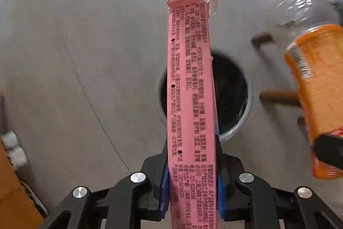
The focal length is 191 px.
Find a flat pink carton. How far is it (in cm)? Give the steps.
Location: (190, 102)
Endpoints: (167, 127), (216, 126)
Size in the image = sqrt((216 - 167)^2 + (127 - 126)^2) = 49 px
Physical size: about 2.5 cm
Depth = focal length * physical size / size in the image = 191 * 2.5 / 49 = 9.7 cm
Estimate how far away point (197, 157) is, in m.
0.09
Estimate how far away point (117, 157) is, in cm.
64.8
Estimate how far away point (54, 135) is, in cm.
61.8
